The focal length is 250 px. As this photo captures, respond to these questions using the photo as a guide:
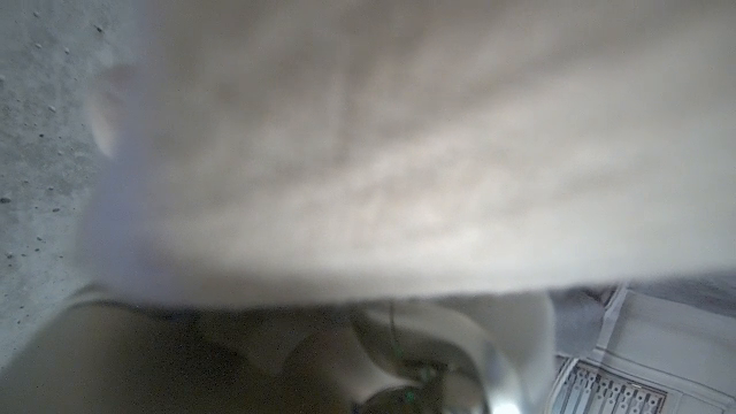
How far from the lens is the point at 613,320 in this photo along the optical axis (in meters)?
0.336

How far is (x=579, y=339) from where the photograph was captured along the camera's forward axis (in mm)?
349

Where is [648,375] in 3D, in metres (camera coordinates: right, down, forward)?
(0.365, 0.192, 0.327)

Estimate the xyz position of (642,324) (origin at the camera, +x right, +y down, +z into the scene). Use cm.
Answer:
(35.7, 13.2, 32.6)

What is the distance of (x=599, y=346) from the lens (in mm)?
342

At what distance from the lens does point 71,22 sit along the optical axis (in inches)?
9.11

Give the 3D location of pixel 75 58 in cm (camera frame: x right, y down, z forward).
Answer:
(-26.7, -13.3, 23.7)

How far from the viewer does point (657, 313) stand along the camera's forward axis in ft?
1.054

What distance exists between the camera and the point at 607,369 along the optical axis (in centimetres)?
34.0

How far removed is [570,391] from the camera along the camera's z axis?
1.166 ft

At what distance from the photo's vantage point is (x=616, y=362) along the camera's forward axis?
33.7cm

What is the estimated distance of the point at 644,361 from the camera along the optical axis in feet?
1.074
